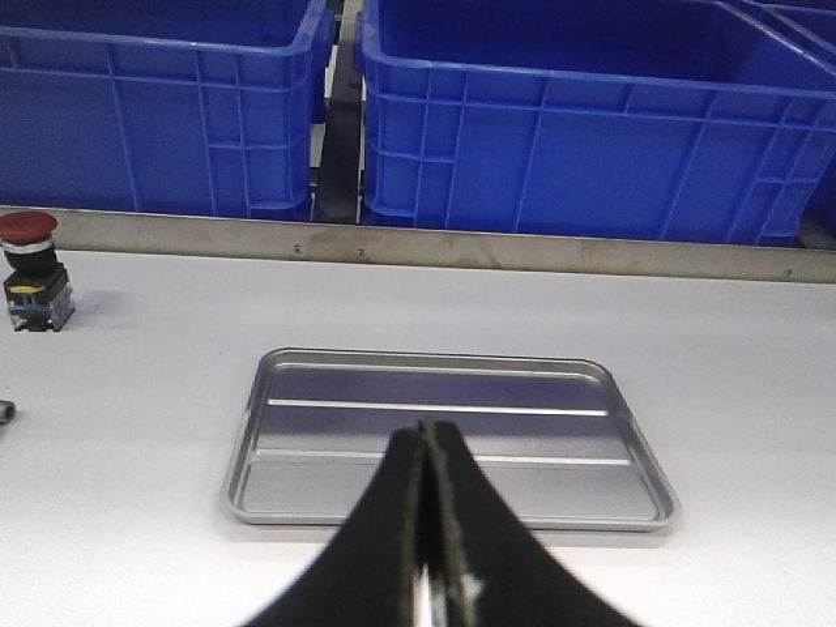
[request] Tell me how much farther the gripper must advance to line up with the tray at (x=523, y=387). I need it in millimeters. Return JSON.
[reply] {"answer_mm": 290}
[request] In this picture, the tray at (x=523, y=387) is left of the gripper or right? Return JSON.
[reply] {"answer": "right"}
